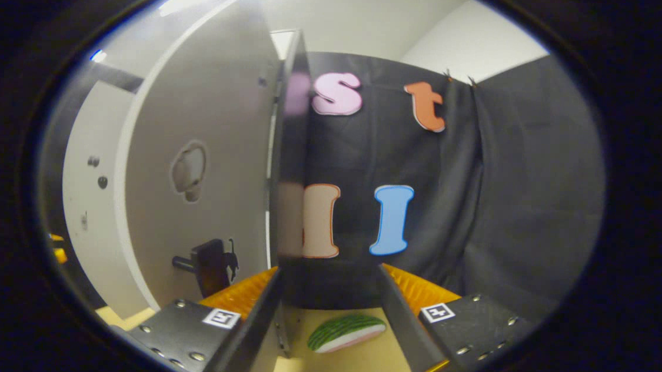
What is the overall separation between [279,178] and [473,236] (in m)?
0.88

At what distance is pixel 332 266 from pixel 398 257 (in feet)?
0.92

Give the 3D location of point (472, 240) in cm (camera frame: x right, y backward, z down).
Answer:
(66.4, -66.6, 28.0)

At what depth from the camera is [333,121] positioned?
667 millimetres

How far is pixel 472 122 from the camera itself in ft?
2.22

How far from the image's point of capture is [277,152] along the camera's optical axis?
288 mm

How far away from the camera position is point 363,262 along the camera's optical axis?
69.5 cm

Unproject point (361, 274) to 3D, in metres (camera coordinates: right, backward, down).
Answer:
(0.130, -0.697, 0.418)

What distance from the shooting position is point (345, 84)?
67.5 cm

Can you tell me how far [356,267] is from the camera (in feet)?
2.28

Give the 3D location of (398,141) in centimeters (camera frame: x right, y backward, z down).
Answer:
(26.4, -68.4, -19.6)

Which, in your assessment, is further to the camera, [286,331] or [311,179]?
[311,179]

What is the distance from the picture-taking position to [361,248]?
0.69 meters

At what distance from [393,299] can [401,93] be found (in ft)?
2.75

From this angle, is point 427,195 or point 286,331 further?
point 427,195

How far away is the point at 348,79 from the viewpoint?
673 mm

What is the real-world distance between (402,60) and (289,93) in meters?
2.08

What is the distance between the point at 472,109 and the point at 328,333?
125.9cm

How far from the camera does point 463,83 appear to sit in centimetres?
69.3

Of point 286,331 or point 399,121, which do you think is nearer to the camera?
point 286,331

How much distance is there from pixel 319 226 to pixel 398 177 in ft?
1.20
